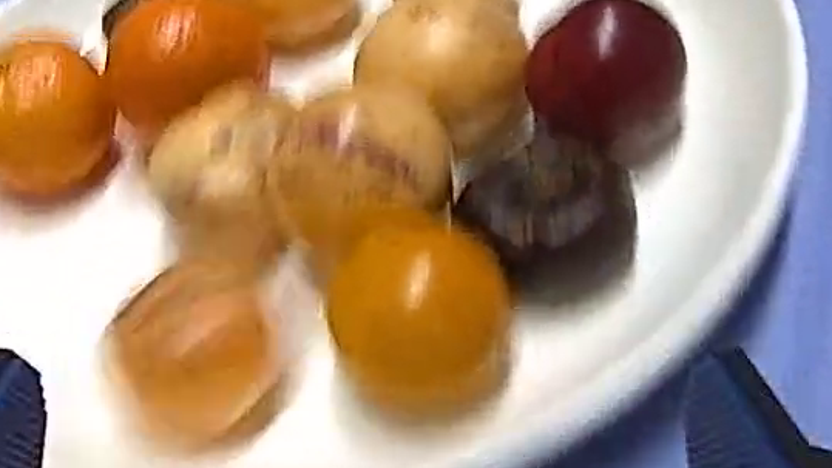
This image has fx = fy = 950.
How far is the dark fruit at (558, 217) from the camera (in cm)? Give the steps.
Physical span ≈ 3.5 cm
Opposite edges: (505, 156), (608, 275)
Span in the image = √((608 − 505)² + (275 − 156)²) = 157 px
Distance = focal length × physical span / span in the image = 950 × 3.5 / 157 = 21.2 cm
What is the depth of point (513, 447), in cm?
15.6
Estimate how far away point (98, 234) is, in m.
0.263
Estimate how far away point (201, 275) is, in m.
0.202
